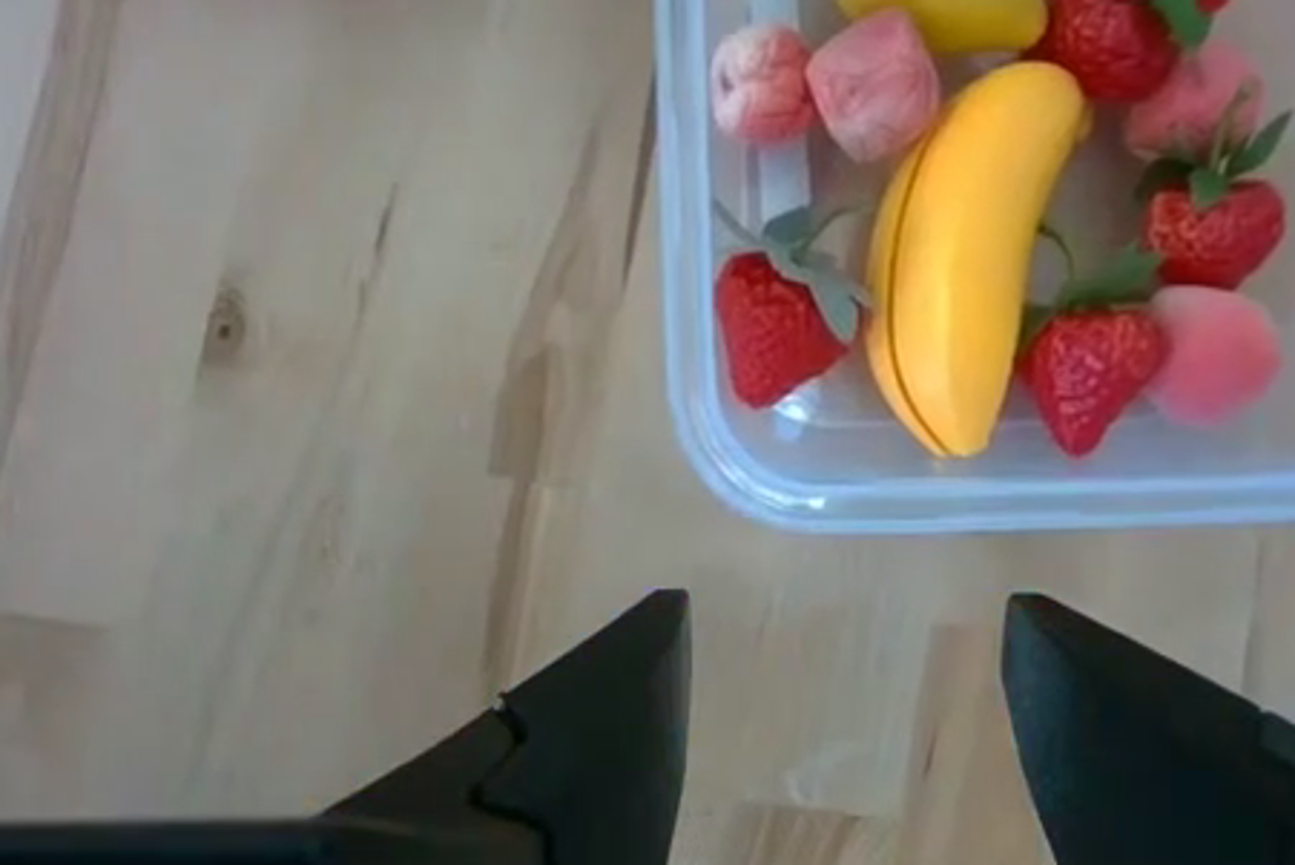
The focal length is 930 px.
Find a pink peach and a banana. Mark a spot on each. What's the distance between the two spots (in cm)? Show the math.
Pink peach: at (1221, 372), depth ~ 21.5 cm
Banana: at (966, 199), depth ~ 20.2 cm
Gap in the image plane ~ 7.2 cm
Depth gap = 21.5 - 20.2 = 1.3 cm
Distance = sqrt(gap in the image plane**2 + depth gap**2) = sqrt(7.2**2 + 1.3**2) = 7.3 cm
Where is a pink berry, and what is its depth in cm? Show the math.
Pixel: (762, 56)
Opposite edges: (763, 27), (763, 142)
Span in pixels = 142 - 27 = 115 px
True span ~ 2.5 cm
Distance = focal length * true span / span in pixels = 930 * 2.5 / 115 = 20.2 cm
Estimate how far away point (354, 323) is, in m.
0.209
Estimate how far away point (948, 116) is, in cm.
20.7
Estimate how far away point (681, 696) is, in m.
0.095
